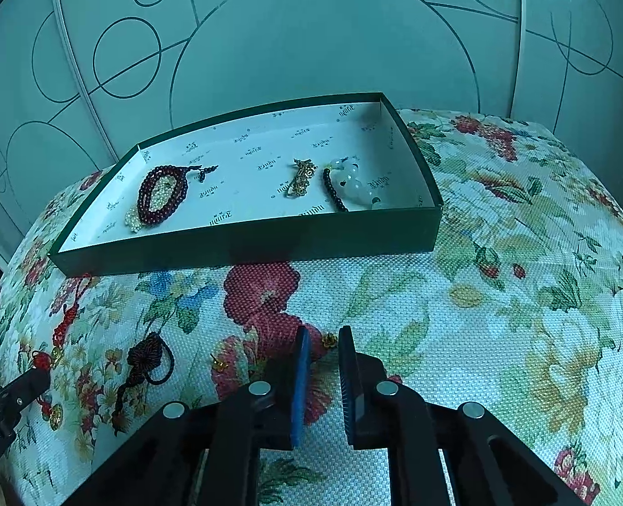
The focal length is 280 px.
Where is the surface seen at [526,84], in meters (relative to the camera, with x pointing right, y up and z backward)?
(0.342, 0.282, -0.285)

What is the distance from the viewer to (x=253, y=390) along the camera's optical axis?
7.5 cm

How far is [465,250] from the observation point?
0.510 feet

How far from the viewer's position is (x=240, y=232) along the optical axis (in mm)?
151

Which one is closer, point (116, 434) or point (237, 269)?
point (116, 434)

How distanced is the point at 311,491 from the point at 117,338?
154 mm

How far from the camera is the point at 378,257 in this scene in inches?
6.34

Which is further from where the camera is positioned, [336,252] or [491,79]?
[491,79]

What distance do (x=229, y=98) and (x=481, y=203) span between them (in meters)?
0.370

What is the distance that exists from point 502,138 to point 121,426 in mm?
436

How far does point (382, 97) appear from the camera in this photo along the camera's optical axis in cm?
26.6

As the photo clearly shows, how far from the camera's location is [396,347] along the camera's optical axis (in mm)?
123

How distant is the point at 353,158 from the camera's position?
0.224 meters

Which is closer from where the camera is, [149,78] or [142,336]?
[142,336]

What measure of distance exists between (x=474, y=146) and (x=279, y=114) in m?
0.221

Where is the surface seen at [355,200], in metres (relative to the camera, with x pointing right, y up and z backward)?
(0.030, 0.037, -0.191)

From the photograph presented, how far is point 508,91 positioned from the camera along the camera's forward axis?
305 millimetres

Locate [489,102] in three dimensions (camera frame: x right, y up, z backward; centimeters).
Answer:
(27.8, 24.6, -32.7)

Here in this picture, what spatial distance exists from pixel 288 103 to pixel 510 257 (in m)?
0.275

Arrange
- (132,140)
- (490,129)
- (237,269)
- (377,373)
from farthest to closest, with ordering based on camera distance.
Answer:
(132,140) > (490,129) > (237,269) > (377,373)

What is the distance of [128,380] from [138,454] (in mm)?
101

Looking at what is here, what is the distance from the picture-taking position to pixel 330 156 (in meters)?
0.248

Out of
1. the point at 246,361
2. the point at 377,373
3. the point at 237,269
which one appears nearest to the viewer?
the point at 377,373
